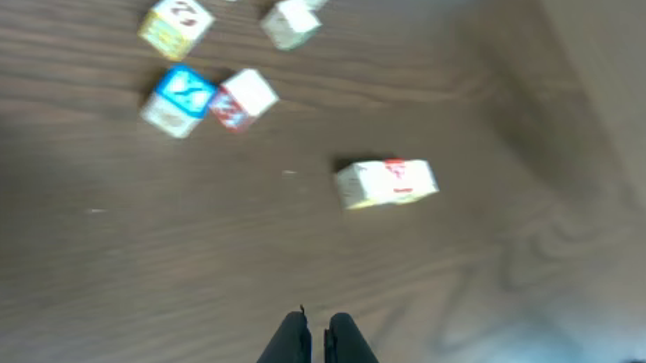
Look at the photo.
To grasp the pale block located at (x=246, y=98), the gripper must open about 4.3 centimetres.
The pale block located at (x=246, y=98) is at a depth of 31.9 centimetres.
